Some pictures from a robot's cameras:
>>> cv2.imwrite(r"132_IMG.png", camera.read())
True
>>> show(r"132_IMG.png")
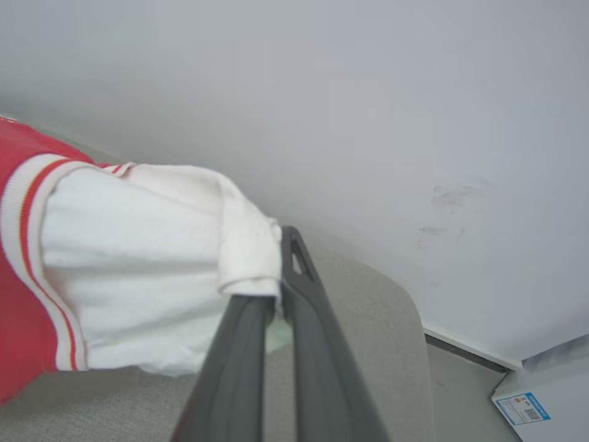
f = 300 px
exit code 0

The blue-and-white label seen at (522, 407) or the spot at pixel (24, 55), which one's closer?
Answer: spot at pixel (24, 55)
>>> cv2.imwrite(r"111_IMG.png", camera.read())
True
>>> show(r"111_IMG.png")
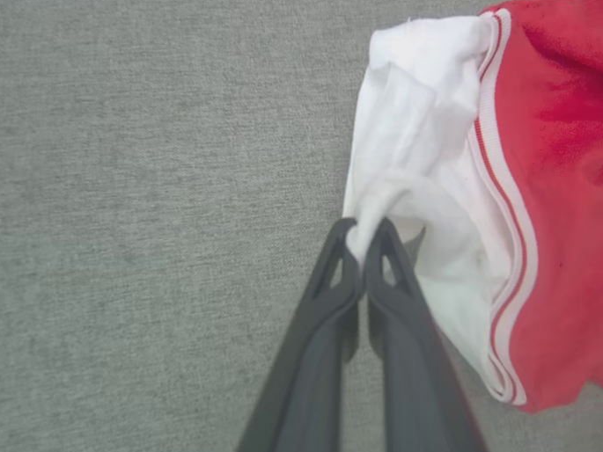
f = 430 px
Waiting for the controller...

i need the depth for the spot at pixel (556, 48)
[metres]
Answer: 0.187
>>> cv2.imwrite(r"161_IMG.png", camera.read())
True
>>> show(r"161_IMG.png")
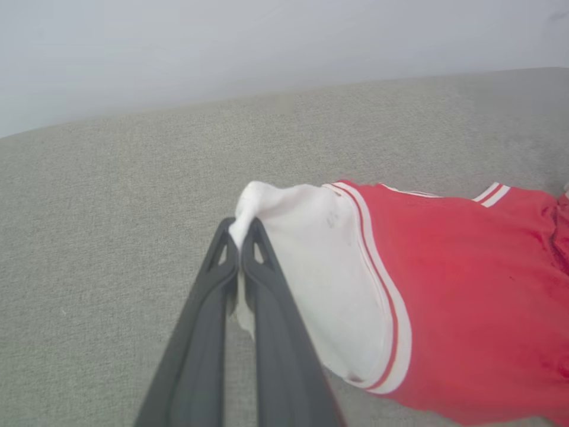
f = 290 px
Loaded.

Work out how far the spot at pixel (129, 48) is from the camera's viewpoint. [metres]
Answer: 0.462
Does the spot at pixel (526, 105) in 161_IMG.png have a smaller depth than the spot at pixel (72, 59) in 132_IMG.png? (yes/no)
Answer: Yes.
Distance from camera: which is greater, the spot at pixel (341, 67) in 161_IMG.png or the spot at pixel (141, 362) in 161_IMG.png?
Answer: spot at pixel (341, 67) in 161_IMG.png
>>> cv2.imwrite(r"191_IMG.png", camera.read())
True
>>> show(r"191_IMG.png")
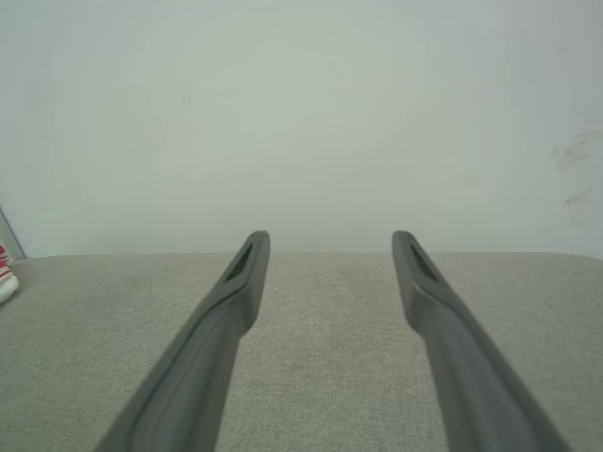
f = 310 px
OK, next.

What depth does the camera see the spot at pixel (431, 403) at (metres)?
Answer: 0.231
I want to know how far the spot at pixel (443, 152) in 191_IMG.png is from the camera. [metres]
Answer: 0.558
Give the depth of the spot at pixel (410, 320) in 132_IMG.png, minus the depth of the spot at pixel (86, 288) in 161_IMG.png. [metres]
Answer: 0.281
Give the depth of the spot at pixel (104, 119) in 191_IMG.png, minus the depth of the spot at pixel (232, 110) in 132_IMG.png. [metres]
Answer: 0.130
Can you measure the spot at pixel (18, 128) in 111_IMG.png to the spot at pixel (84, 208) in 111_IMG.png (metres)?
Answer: 0.044
